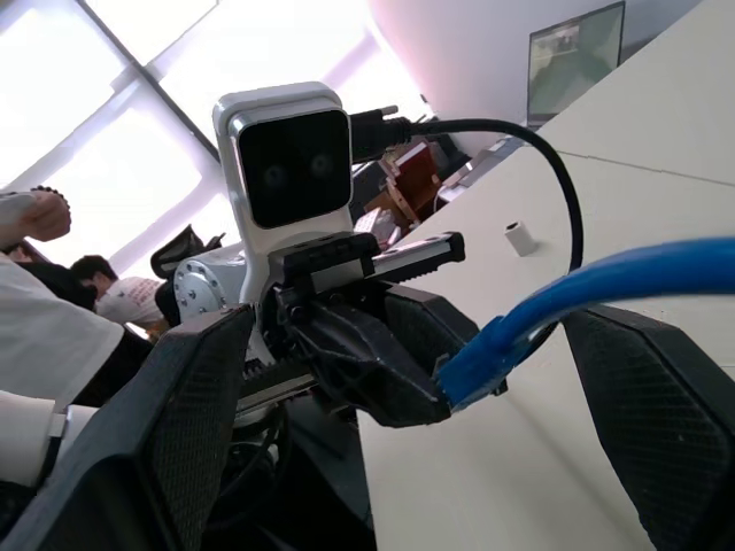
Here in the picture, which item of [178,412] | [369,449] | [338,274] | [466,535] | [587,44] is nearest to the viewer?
[178,412]

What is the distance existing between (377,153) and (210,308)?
0.132m

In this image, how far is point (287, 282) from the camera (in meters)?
0.152

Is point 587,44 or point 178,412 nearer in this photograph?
point 178,412

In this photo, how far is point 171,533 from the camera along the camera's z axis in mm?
61

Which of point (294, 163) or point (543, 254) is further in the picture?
point (543, 254)

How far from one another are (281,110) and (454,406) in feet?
0.360

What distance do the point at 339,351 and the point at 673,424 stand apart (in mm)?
72

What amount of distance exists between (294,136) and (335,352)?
0.078 meters

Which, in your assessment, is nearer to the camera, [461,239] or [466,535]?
[461,239]

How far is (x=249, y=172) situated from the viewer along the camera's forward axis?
15.2 cm

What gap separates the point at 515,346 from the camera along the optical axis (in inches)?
3.27

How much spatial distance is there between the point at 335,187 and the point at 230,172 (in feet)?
0.128

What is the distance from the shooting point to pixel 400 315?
0.146 m

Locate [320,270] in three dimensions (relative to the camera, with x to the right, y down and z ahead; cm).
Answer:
(-1.4, -0.2, 15.3)

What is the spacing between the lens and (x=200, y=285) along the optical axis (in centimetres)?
25.6

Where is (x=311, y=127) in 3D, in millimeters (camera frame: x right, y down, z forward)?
(-17, -50, 154)

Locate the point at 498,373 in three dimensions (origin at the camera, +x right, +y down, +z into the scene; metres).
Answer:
(0.027, 0.019, 0.087)

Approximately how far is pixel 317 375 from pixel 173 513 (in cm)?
7.5

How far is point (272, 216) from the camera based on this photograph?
16.4cm

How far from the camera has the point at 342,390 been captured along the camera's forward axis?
0.401 feet

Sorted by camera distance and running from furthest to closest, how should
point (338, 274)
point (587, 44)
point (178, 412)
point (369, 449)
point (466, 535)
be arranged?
1. point (587, 44)
2. point (369, 449)
3. point (466, 535)
4. point (338, 274)
5. point (178, 412)

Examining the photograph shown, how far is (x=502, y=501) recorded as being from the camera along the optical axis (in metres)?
0.288
